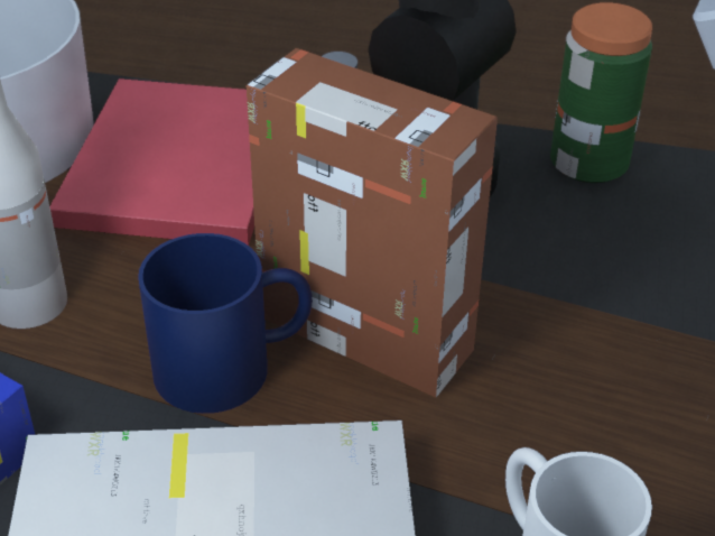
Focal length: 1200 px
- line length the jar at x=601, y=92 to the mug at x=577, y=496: 40.0 centimeters.
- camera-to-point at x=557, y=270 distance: 97.3 centimeters.
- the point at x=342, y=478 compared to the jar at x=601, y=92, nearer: The point at x=342, y=478.
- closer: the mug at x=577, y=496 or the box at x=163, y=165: The mug.
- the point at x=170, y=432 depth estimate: 79.4 centimeters.
